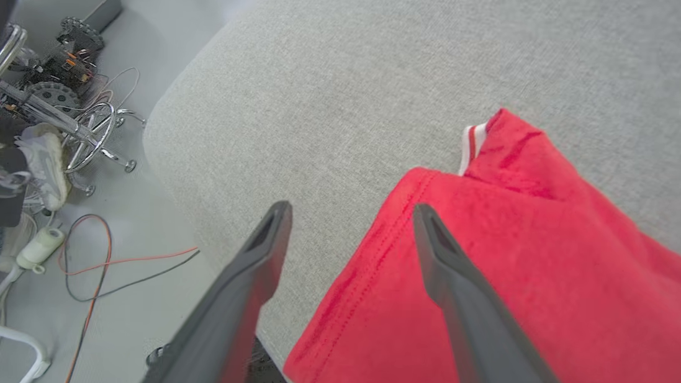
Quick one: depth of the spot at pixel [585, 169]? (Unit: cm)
15.6 centimetres
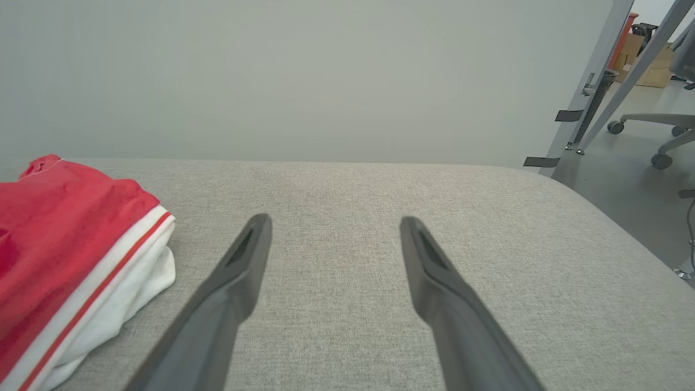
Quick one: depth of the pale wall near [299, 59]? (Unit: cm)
47.6 centimetres
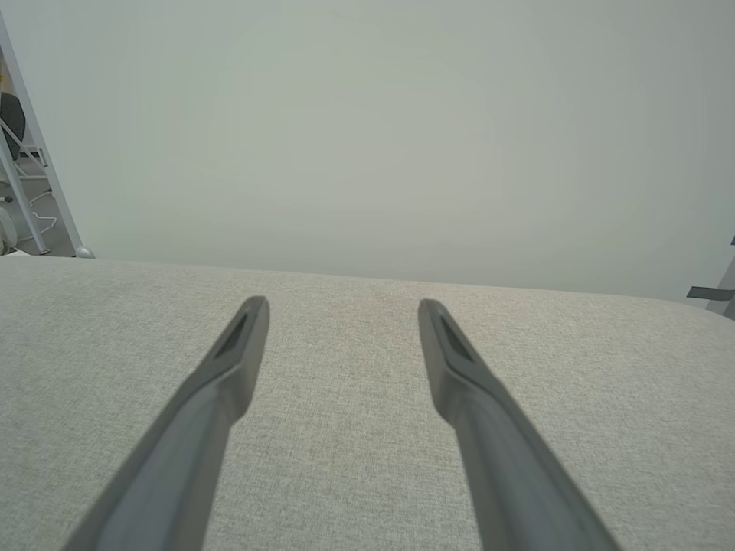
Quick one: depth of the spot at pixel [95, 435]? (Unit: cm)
21.9 centimetres
